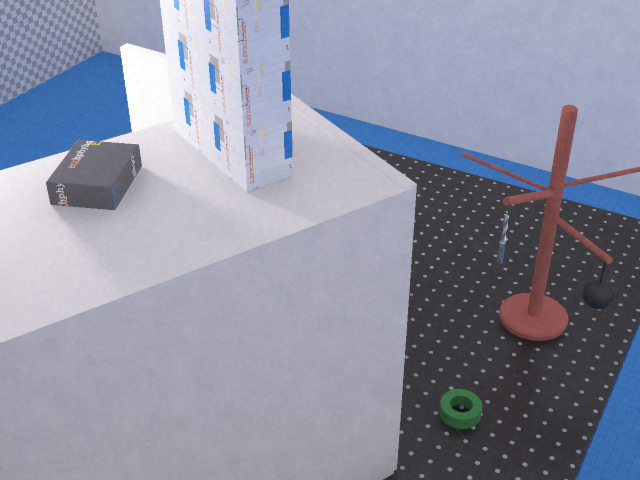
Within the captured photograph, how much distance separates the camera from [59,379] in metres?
0.797

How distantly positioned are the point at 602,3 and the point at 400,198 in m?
2.316

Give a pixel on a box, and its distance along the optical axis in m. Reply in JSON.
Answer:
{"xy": [94, 175], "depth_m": 0.902}

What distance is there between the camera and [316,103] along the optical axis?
148.95 inches

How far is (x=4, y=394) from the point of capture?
772mm

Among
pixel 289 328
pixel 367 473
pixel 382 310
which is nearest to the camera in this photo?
pixel 289 328

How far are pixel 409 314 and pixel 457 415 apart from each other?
0.242 m

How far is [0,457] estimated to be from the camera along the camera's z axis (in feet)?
2.638

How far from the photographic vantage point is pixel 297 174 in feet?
3.133

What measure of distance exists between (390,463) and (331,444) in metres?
0.132

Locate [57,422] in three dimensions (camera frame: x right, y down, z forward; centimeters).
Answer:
(-23.8, 16.5, 82.1)

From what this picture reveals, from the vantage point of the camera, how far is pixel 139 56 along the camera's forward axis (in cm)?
121.2

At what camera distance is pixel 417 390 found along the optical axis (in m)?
1.316

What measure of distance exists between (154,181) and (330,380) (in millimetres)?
295

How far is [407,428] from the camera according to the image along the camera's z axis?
4.122 ft

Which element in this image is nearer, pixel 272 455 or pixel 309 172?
pixel 309 172

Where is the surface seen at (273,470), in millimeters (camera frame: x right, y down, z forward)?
(-53, 265, 1041)

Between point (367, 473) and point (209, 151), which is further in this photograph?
point (367, 473)
